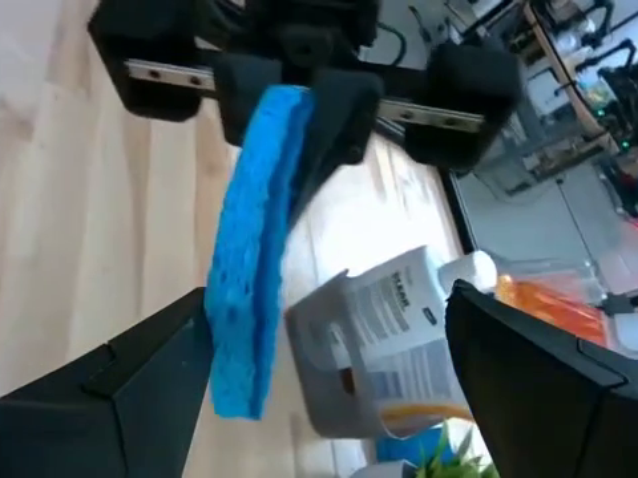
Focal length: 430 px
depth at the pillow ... No pillow in view
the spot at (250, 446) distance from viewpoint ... 33.0 cm
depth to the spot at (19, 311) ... 25.7 cm
